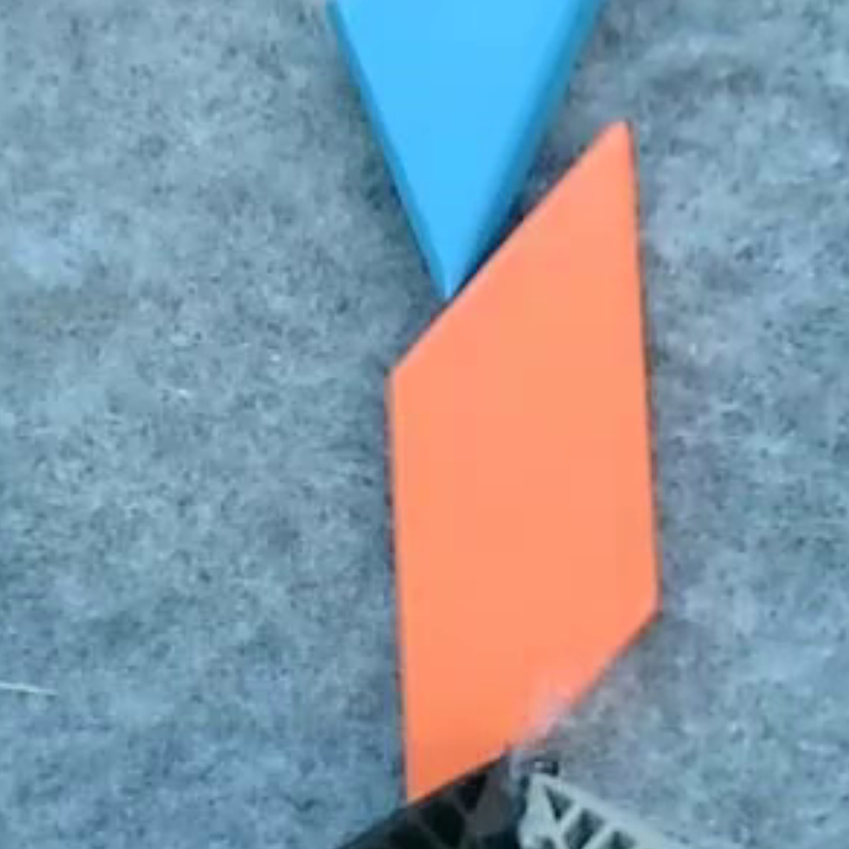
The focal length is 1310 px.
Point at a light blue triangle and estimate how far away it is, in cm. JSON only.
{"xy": [487, 65], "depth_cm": 12.9}
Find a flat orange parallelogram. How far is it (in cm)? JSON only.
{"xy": [527, 469], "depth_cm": 12.4}
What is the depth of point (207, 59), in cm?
14.0
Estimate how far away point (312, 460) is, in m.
0.136
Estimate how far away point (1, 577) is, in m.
0.138
